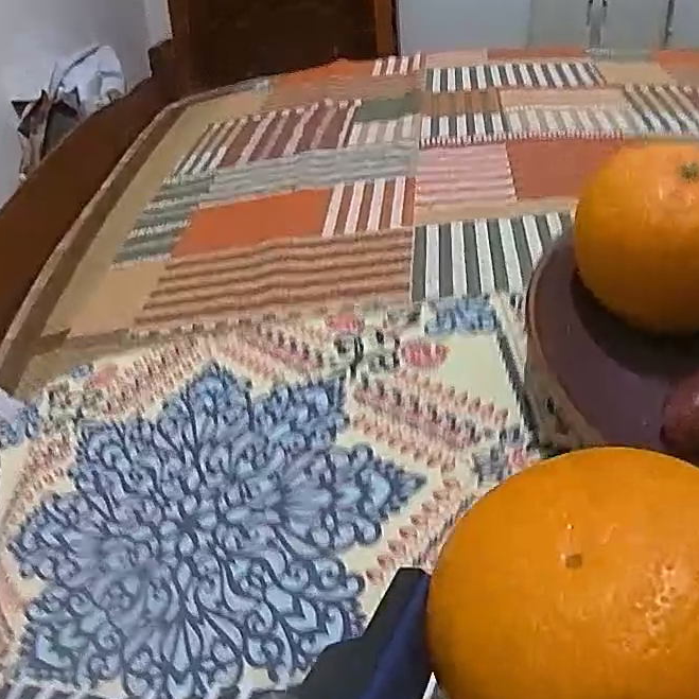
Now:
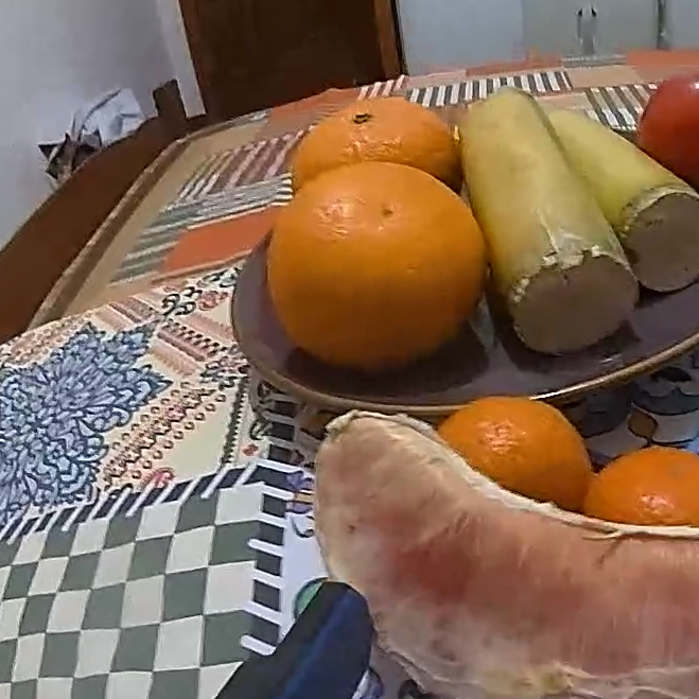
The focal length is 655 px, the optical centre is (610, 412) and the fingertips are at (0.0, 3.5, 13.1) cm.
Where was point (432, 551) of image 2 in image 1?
out of view
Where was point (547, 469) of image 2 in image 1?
out of view
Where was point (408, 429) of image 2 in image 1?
out of view
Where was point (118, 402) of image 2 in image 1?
[341, 504]
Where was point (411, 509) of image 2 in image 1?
out of view
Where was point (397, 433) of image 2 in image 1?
out of view
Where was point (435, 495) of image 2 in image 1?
out of view
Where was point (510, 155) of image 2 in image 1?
out of view
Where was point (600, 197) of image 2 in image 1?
out of view
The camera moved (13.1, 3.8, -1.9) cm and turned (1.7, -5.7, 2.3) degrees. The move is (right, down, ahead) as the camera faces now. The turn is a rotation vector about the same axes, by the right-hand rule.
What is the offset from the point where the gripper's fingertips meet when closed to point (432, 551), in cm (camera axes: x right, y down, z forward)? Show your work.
Match in image 1: out of view, so can't triangulate
Depth ≈ 11.2 cm
Right of the camera ≈ -3.2 cm
Down from the camera ≈ 2.5 cm
Offset = (right, down, depth) − fingertips = (-3.2, 2.5, 11.2) − (0.0, 3.5, 13.1) = (-3.2, -1.0, -1.9) cm
Between the fingers? maybe
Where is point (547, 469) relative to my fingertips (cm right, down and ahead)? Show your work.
Match in image 1: out of view, so can't triangulate
Depth ≈ 12.9 cm
Right of the camera = (x − centre x) × depth / focal length = (547 − 610) × 12.9 / 655 = -1.2 cm
Down from the camera = (y − centre y) × depth / focal length = (469 − 412) × 12.9 / 655 = 1.1 cm
Offset = (right, down, depth) − fingertips = (-1.2, 1.1, 12.9) − (0.0, 3.5, 13.1) = (-1.2, -2.4, -0.2) cm
Between the fingers? no
